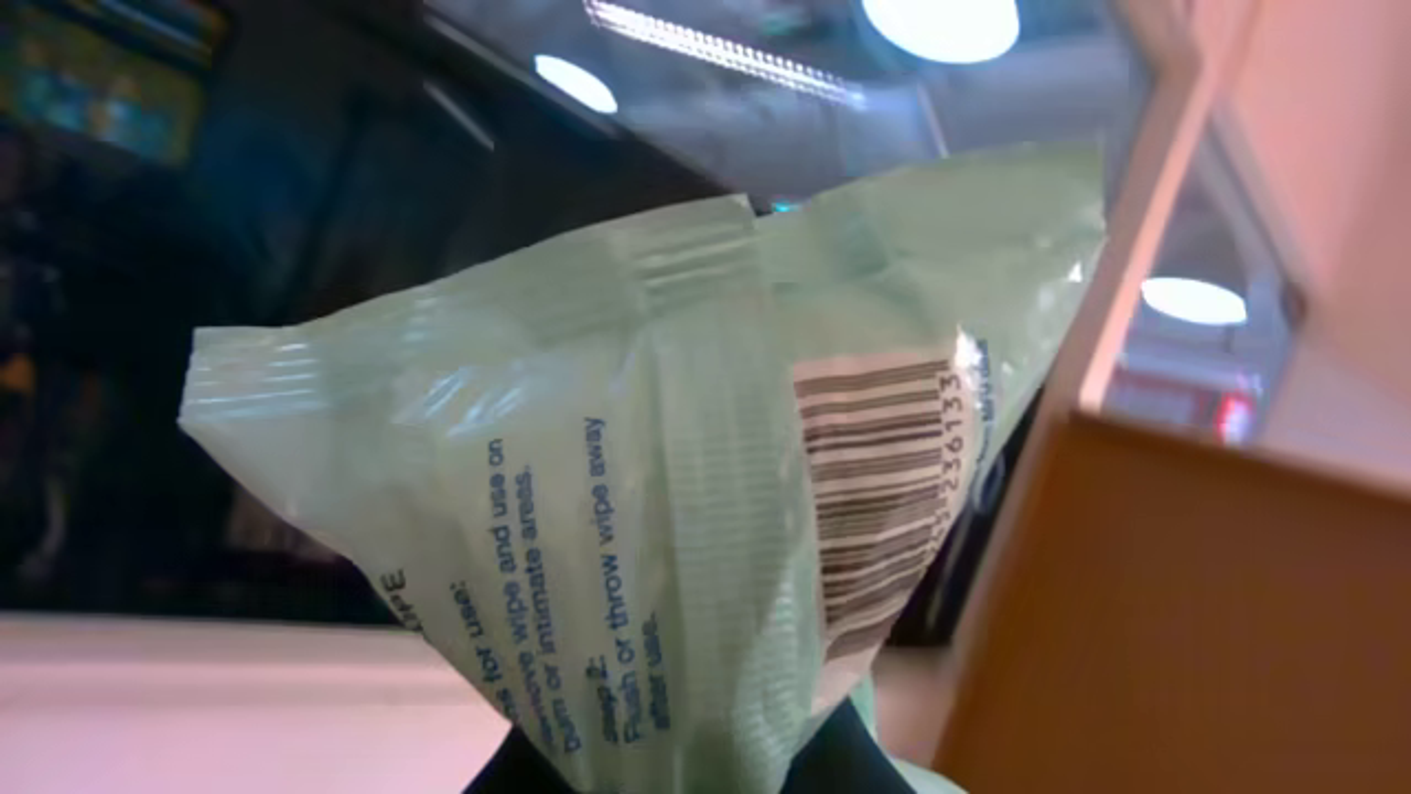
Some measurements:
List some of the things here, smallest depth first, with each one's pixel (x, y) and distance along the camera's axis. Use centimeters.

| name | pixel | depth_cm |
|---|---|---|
| black television screen | [342, 155] | 42.3 |
| round ceiling light | [580, 84] | 49.3 |
| round ceiling light | [1185, 298] | 110.7 |

